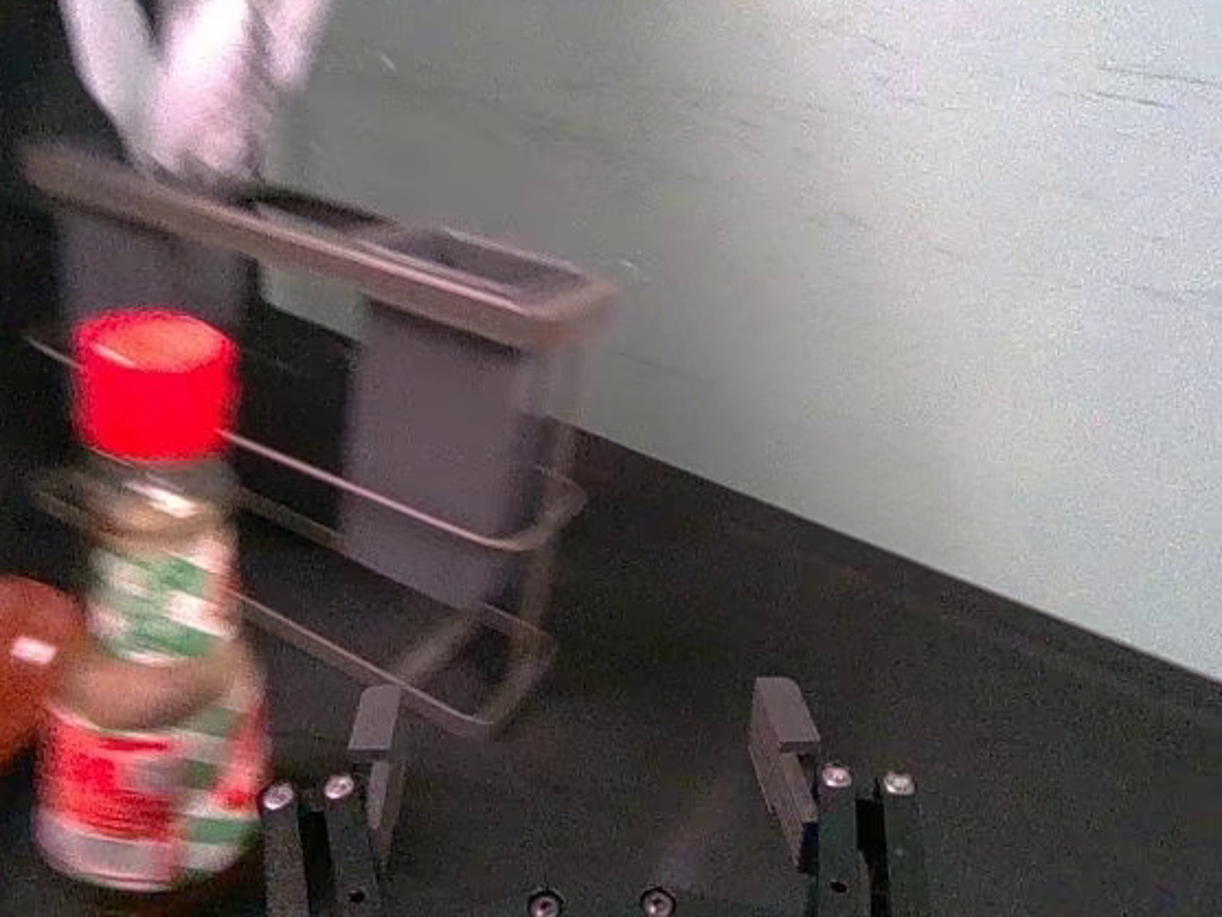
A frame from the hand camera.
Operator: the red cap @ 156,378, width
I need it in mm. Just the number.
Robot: 34
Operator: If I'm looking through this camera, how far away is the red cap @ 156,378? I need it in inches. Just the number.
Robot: 7.2
